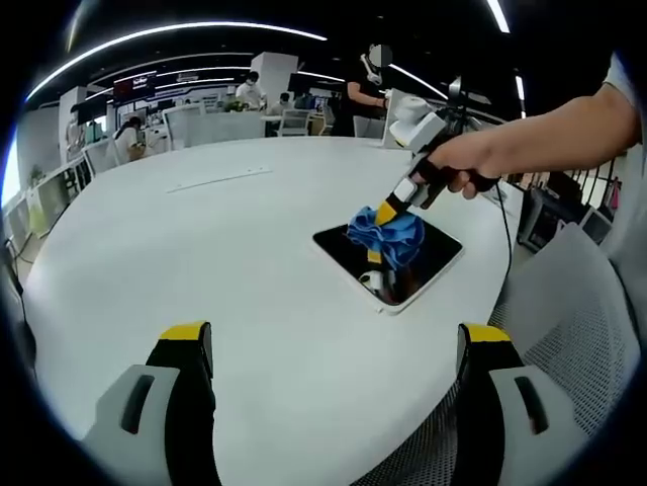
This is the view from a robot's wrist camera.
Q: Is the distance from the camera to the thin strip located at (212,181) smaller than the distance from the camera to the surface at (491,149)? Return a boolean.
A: false
